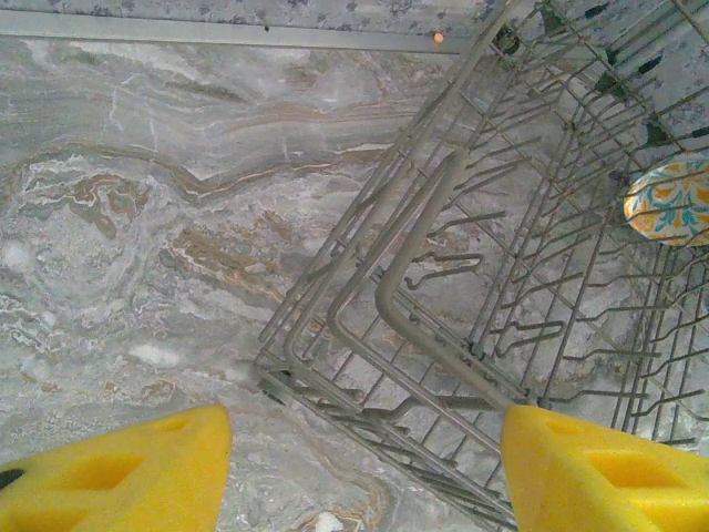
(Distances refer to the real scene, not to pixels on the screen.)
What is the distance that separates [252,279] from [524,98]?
0.41m

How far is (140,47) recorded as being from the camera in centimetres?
35.6

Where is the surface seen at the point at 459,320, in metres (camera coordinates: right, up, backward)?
(0.095, -0.052, -0.418)

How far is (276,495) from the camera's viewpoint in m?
0.32

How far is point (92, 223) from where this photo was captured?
1.016 feet

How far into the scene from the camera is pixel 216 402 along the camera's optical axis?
0.31 m

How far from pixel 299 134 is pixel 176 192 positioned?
12.2 cm

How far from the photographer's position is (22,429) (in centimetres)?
26.6

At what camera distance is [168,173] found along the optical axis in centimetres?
34.0

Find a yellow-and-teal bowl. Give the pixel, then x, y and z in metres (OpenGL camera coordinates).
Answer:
(670, 200), at (0.372, 0.080, -0.514)

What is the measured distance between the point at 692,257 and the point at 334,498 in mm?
586

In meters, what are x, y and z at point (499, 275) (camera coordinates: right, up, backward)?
(0.143, -0.009, -0.445)

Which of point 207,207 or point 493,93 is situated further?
point 493,93

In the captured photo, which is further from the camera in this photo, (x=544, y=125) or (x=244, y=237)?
(x=544, y=125)

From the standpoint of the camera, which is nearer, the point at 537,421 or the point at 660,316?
the point at 537,421

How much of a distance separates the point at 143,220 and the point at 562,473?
329 millimetres

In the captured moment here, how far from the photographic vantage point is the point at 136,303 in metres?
0.31

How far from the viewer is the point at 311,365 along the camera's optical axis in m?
0.35
